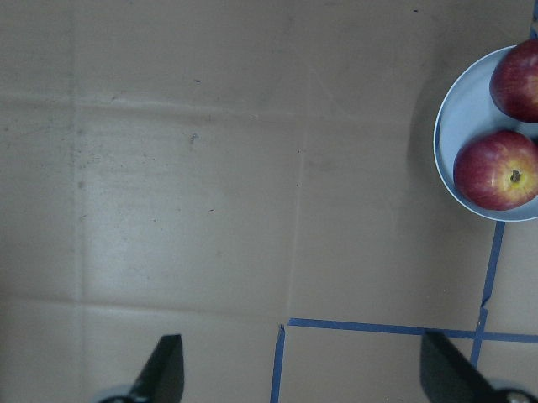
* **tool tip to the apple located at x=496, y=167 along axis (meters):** 0.21
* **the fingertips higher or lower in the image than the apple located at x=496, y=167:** lower
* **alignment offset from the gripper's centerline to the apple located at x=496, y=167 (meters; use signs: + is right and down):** (0.20, -0.07)
